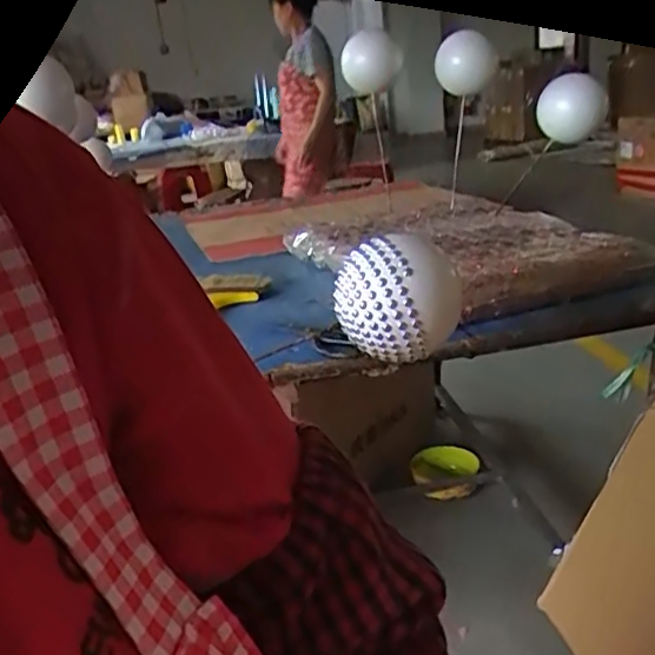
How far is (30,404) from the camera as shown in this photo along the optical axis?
0.163m

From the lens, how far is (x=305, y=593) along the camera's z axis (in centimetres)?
23.9

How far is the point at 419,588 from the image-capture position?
0.877ft

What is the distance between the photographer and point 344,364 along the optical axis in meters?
0.843

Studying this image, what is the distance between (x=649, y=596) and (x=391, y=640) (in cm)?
71.0

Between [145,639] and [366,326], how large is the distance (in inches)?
17.65

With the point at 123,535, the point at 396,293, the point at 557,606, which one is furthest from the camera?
the point at 557,606

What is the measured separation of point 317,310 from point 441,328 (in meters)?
0.554

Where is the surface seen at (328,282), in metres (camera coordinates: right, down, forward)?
(0.001, -0.080, 1.195)

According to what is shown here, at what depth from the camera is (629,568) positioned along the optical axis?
2.826 feet

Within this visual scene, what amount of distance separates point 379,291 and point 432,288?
48 mm

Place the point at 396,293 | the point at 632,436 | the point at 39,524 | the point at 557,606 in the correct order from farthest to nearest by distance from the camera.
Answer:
the point at 557,606 > the point at 632,436 > the point at 396,293 > the point at 39,524

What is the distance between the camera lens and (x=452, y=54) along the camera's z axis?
1.312 m

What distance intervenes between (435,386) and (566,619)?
114.3cm

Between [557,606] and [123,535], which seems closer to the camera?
[123,535]

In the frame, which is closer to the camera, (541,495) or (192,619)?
(192,619)

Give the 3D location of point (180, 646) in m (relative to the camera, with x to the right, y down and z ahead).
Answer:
(-0.037, 0.080, 0.171)

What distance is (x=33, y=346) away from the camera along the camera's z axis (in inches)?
6.47

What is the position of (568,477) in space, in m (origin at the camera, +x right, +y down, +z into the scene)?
(0.577, 0.359, 1.627)

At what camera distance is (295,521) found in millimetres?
238

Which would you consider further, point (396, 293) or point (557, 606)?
point (557, 606)

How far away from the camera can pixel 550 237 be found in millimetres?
1047

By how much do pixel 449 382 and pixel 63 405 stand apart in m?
2.144
